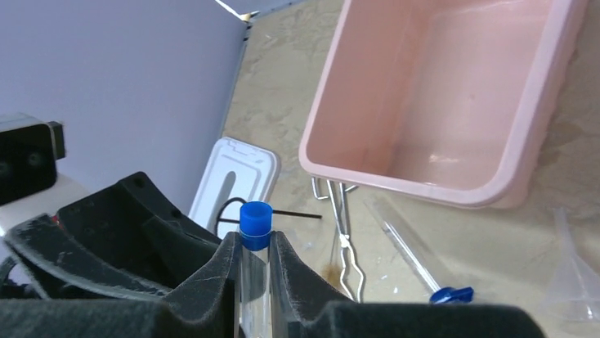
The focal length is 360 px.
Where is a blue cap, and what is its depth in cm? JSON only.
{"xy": [257, 210], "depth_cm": 13.7}
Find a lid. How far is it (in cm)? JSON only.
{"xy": [242, 169], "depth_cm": 69.3}
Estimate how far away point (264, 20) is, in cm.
77.6
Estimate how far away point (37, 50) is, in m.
0.614
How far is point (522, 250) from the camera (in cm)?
35.0
